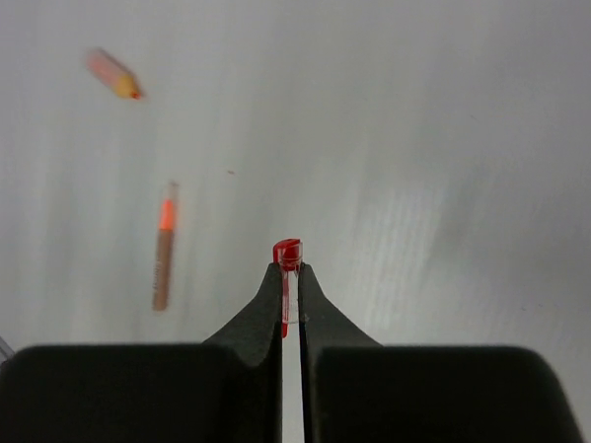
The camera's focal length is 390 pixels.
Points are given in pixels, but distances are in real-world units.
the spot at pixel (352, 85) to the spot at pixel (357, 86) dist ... 4mm
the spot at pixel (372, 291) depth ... 236mm
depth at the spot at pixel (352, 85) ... 238mm
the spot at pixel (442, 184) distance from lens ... 210mm
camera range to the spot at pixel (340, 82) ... 243mm
